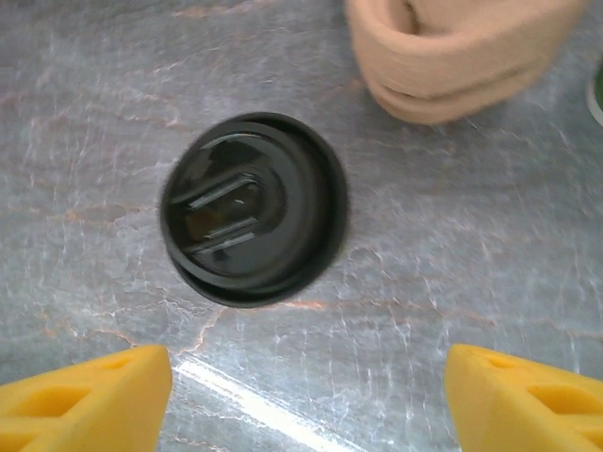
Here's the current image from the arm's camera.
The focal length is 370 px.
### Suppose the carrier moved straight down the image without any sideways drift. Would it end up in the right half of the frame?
Yes

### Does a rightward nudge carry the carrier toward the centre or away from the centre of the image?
Away from the centre

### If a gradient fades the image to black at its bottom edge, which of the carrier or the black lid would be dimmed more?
The black lid

